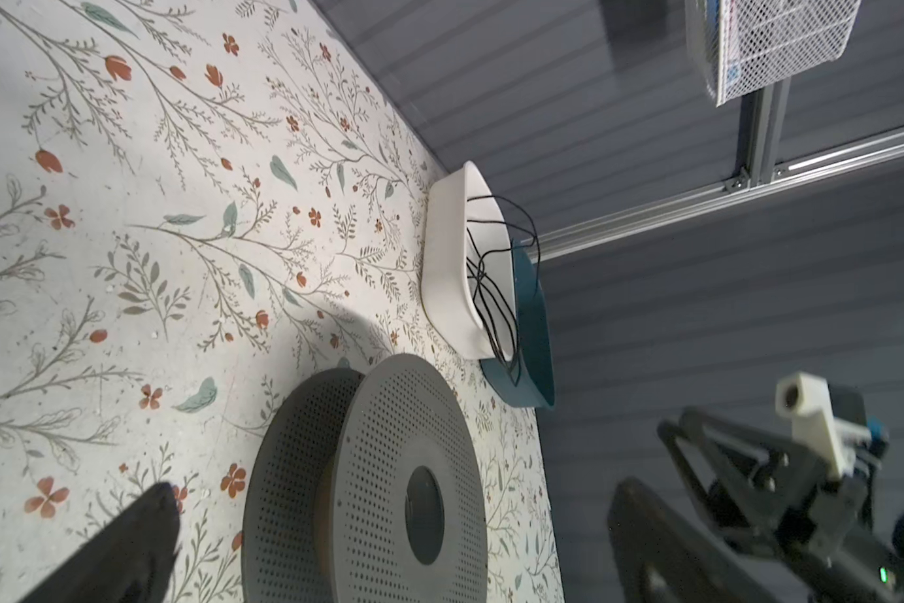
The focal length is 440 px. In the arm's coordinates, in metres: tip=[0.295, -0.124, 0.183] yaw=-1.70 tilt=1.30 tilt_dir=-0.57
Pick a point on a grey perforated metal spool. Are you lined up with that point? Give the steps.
Grey perforated metal spool: at (404, 600)
Spot straight below the gripper: (25, 541)
Error right in the picture ≈ 0.174 m
Error up in the picture ≈ -0.023 m
Picture right, in the arm's axes = (cos(yaw), sin(yaw)) = (cos(-1.70), sin(-1.70)) = (-0.129, -0.992)
Picture up, in the arm's axes = (-sin(yaw), cos(yaw)) = (0.992, -0.129)
Move = error right × picture right + error up × picture up = 0.174 × (-0.129, -0.992) + (-0.023) × (0.992, -0.129) = (-0.045, -0.170) m
Target = tip + move = (0.295, -0.124) + (-0.045, -0.170) = (0.250, -0.294) m
Length of the move = √((-0.045)² + (-0.170)²) = 0.176 m
Lined up (within 0.02 m)? 0.176 ≥ 0.02, so no
